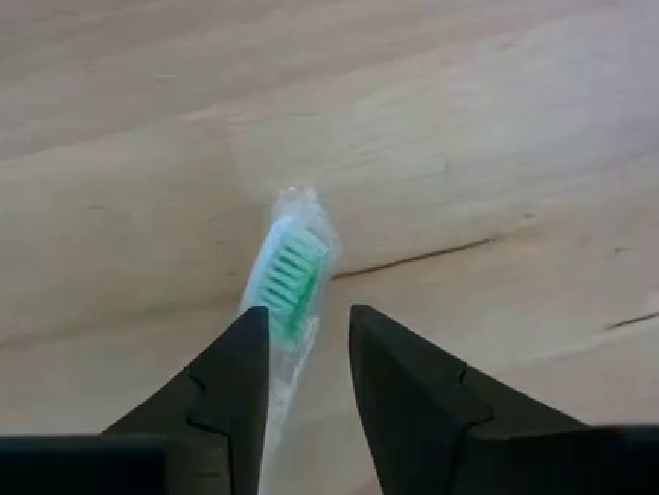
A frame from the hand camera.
<question>What depth would a depth sensor at the camera report for the surface at (55,312)?
A. 124 mm
B. 230 mm</question>
<answer>A</answer>
<question>I need the actual distance from the surface at (55,312) to the surface at (282,411), not the on-screen one.
A. 143 mm
B. 68 mm</question>
<answer>B</answer>
<question>Estimate the distance from the camera to the surface at (423,79).
A. 222 mm
B. 384 mm
C. 128 mm
D. 665 mm</question>
<answer>C</answer>
